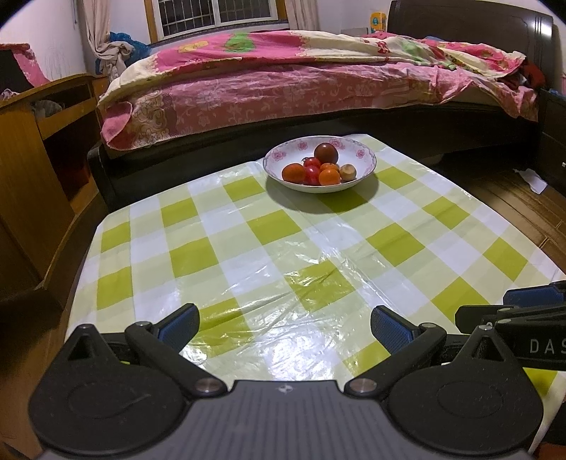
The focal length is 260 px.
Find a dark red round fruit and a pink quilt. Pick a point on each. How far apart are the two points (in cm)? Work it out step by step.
Dark red round fruit: at (326, 152), depth ≈ 41.3 cm
Pink quilt: at (283, 81), depth ≈ 44.1 cm
Difference in the image plane ≈ 18.1 cm
Depth difference = 44.1 − 41.3 = 2.8 cm
Distance = √(difference in the image plane² + depth difference²) = √(18.1² + 2.8²) = 18.3 cm
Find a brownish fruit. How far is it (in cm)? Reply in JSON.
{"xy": [348, 172], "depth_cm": 38.0}
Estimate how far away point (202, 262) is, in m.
0.31
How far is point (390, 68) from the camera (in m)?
0.49
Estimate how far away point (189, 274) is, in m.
0.29
